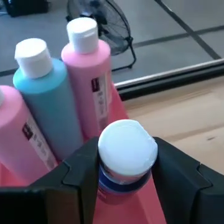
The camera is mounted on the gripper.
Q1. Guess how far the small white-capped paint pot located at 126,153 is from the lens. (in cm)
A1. 9 centimeters

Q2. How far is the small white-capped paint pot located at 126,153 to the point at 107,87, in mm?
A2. 142 millimeters

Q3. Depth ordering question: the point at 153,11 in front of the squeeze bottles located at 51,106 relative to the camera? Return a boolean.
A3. false

